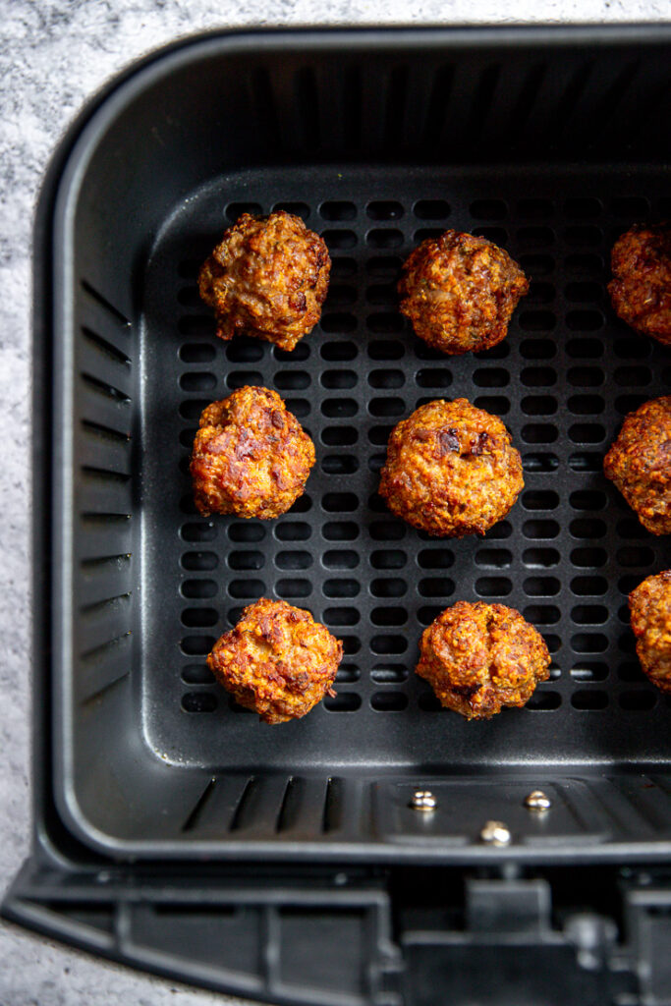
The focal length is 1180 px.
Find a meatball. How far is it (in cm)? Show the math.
Location: (451, 469)
Endpoints: (386, 460), (522, 479)
Size in pixels = √((522 - 386)² + (479 - 460)²) = 137 px
True size ≈ 4.0 cm
Distance from the camera = focal length × true size / size in pixels = 1180 × 4.0 / 137 = 34.5 cm
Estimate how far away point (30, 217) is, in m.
0.321
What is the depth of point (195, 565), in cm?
36.4
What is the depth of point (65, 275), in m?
0.306
